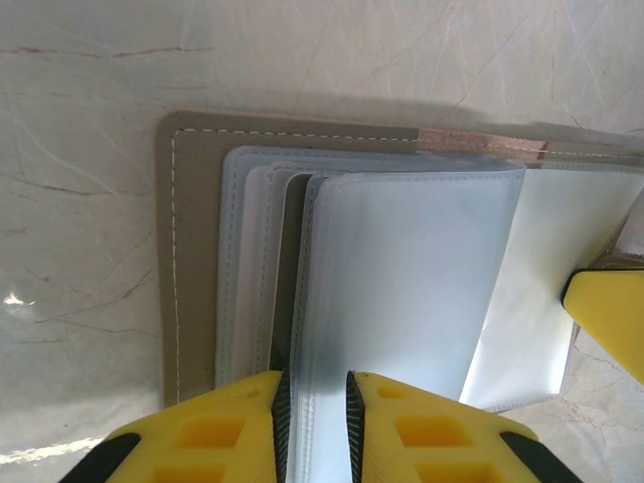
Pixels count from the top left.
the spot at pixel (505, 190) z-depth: 4 in
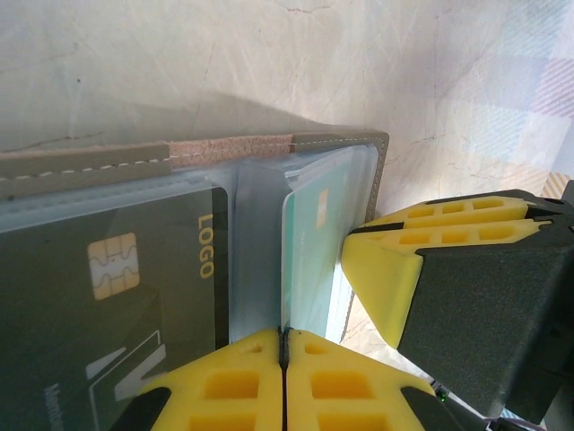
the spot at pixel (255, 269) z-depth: 4 in
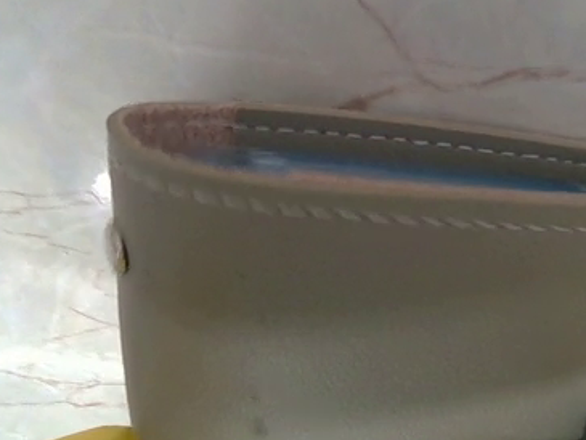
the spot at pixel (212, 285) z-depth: 3 in
